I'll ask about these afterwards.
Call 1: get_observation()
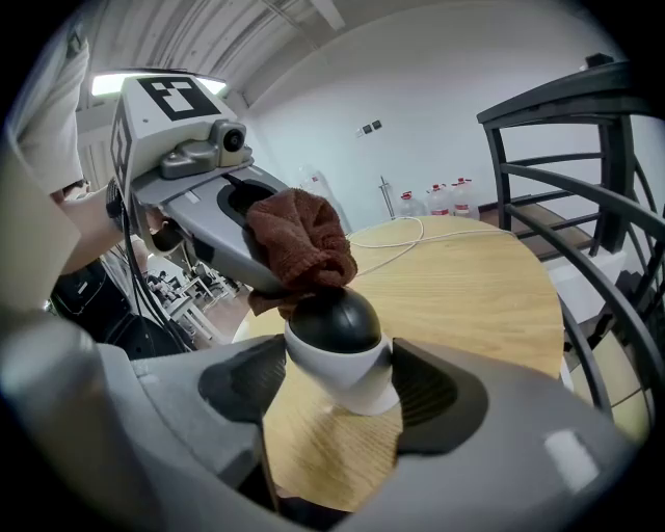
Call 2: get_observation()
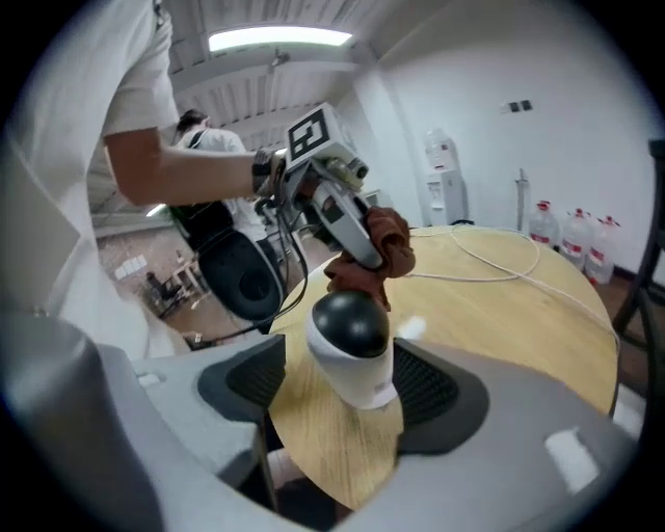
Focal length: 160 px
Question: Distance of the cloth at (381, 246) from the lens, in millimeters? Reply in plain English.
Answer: The cloth at (381, 246) is at a depth of 136 millimetres.

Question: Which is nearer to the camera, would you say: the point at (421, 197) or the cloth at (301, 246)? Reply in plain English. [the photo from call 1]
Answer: Checking the point at (421, 197) against the cloth at (301, 246), the one with less depth is the cloth at (301, 246).

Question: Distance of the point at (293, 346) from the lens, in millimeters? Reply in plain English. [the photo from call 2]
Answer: The z-distance from the camera to the point at (293, 346) is 245 millimetres.

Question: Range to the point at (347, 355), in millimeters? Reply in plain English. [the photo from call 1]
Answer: The depth at the point at (347, 355) is 83 millimetres.

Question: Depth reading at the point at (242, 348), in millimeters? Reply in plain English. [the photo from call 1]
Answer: The picture puts the point at (242, 348) at a depth of 74 millimetres.

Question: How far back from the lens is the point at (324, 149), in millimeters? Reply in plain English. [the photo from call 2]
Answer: The distance between the lens and the point at (324, 149) is 130 millimetres.

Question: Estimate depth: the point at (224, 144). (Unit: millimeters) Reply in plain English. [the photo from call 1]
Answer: In camera coordinates, the point at (224, 144) has a depth of 80 millimetres.

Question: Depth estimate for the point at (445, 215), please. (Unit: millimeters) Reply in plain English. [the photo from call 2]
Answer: The point at (445, 215) has a depth from the camera of 1363 millimetres.

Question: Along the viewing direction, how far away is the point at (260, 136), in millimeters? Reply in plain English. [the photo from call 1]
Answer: The distance between the camera and the point at (260, 136) comes out to 1504 millimetres.

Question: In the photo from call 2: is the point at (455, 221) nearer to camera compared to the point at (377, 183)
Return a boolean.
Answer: true

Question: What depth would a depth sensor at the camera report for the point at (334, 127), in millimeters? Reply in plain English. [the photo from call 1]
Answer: The distance between the camera and the point at (334, 127) comes out to 1335 millimetres.

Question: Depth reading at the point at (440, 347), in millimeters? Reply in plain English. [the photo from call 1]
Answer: The depth at the point at (440, 347) is 77 millimetres.

